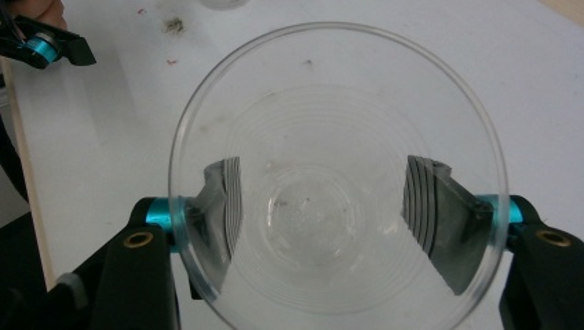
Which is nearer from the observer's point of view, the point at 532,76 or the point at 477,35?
the point at 532,76

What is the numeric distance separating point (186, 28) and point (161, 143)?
14.5cm

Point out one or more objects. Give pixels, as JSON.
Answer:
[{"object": "clear plastic cup", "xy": [331, 138]}]

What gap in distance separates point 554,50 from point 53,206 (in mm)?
457

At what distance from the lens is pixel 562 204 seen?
0.211 meters

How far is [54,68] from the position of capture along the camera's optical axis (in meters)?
0.306

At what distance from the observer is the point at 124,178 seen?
0.243 m

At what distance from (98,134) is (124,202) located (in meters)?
0.078

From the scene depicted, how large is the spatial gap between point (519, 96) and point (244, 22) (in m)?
0.272

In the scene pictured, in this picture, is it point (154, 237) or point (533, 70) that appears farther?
point (533, 70)

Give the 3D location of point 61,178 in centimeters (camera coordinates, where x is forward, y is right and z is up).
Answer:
(24.6, -19.1, -1.1)

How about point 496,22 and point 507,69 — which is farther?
point 496,22

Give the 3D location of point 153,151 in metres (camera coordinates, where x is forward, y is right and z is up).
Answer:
(0.252, -0.117, 0.011)

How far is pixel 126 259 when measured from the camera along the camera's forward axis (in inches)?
2.28

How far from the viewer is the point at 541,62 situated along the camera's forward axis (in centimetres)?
27.1

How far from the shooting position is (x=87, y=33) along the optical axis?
12.91 inches

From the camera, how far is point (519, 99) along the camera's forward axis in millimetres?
254

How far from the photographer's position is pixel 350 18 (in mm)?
313
